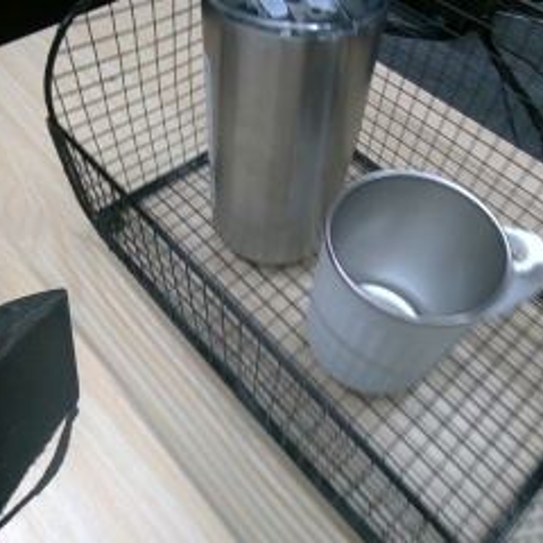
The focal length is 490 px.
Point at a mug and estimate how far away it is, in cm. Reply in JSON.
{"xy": [406, 281], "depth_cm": 31.8}
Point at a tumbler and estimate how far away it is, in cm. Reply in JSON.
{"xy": [281, 125], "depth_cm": 23.6}
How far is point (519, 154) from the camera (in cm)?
42.5
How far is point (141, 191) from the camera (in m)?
0.374
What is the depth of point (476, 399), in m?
0.299
